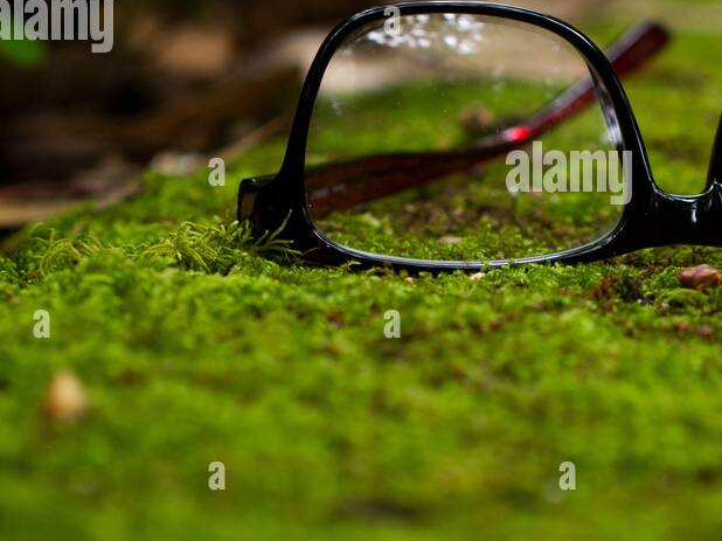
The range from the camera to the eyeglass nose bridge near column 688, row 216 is 293 millimeters.
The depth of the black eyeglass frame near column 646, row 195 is 292 millimeters.
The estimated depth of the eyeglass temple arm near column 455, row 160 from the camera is 333 millimeters.
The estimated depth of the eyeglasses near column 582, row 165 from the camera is 321 millimeters.
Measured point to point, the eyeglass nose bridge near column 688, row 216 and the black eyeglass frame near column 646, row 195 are 8 millimeters apart.
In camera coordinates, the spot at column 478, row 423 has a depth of 244 millimeters.
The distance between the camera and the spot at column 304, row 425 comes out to 240 millimeters.
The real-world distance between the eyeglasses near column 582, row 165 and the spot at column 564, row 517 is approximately 104 millimeters.
